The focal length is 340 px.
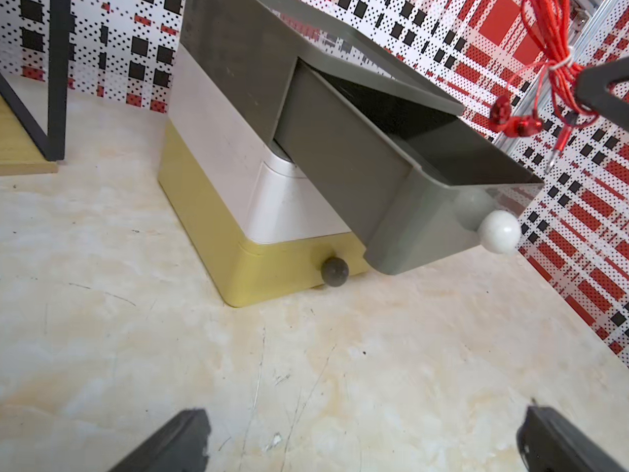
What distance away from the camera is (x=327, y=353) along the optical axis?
32.2 cm

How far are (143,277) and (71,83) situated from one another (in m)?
0.361

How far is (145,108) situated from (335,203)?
47.7cm

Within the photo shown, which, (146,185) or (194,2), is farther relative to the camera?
(146,185)

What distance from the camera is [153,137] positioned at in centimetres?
48.2

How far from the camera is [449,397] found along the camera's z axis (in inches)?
13.06

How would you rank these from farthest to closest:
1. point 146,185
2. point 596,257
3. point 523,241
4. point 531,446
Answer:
1. point 523,241
2. point 596,257
3. point 146,185
4. point 531,446

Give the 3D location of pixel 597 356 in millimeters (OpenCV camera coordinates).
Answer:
(467, 187, 501)

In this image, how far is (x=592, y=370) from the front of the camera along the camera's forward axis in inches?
18.15

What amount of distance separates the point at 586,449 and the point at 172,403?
24.4 cm

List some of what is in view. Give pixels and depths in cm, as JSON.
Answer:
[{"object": "white drawer", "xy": [216, 106], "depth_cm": 29.8}]

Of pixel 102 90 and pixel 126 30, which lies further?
pixel 102 90

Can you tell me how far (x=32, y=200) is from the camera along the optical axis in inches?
13.17

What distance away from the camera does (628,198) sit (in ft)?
1.906

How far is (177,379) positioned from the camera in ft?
0.857

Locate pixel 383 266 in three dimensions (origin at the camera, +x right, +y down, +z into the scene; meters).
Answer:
(0.039, 0.016, 0.185)

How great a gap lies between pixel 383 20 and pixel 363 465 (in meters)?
0.610

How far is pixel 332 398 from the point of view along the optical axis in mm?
289
